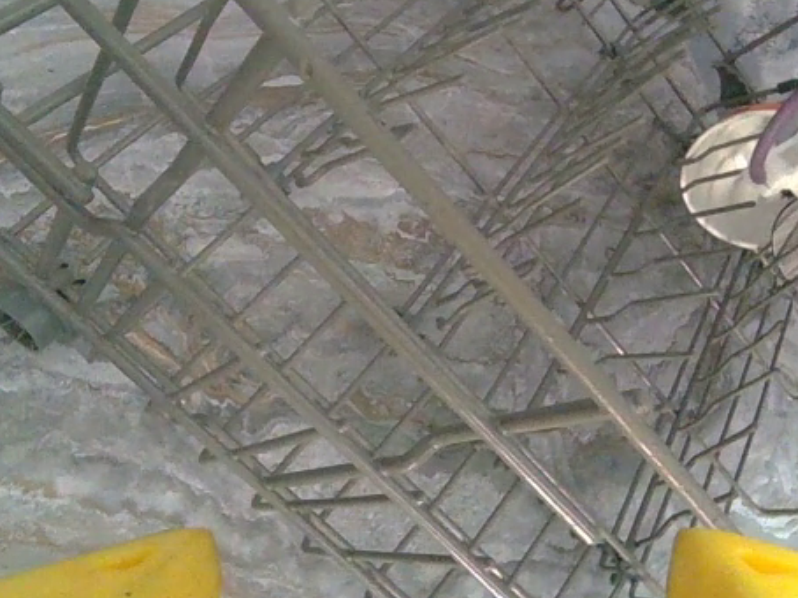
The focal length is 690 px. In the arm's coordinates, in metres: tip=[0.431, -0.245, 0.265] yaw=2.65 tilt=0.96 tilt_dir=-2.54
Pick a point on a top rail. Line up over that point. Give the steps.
Top rail: pixel (391, 150)
Spot straight below the gripper: (118, 571)
Gap right in the picture ~ -0.009 m (as if seen from straight overhead; perspective puts the point's pixel right of the landing spot)
Gap up in the picture ~ 0.065 m
Picture right, in the arm's axes = (cos(yaw), sin(yaw)) = (cos(2.65), sin(2.65)) = (-0.882, 0.472)
Picture up, in the arm's axes = (-sin(yaw), cos(yaw)) = (-0.472, -0.882)
Move = gap right * picture right + gap up * picture up = -0.009 * (-0.882, 0.472) + 0.065 * (-0.472, -0.882) = (-0.023, -0.062) m
Target = tip + move = (0.431, -0.245) + (-0.023, -0.062) = (0.408, -0.307) m
Distance to move = sqrt((-0.023)**2 + (-0.062)**2) = 0.066 m
Lined up before moving (within 0.02 m)? 0.066 >= 0.02, so no
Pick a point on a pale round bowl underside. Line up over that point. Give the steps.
Pale round bowl underside: pixel (733, 176)
Spot straight below the gripper: (118, 571)
Gap right in the picture ~ 0.301 m
Gap up in the picture ~ 0.230 m
Picture right, in the arm's axes = (cos(yaw), sin(yaw)) = (cos(2.65), sin(2.65)) = (-0.882, 0.472)
Picture up, in the arm's axes = (-sin(yaw), cos(yaw)) = (-0.472, -0.882)
Move = gap right * picture right + gap up * picture up = 0.301 * (-0.882, 0.472) + 0.230 * (-0.472, -0.882) = (-0.374, -0.061) m
Target = tip + move = (0.431, -0.245) + (-0.374, -0.061) = (0.057, -0.306) m
Distance to move = sqrt((-0.374)**2 + (-0.061)**2) = 0.379 m
Lined up before moving (within 0.02 m)? 0.379 >= 0.02, so no
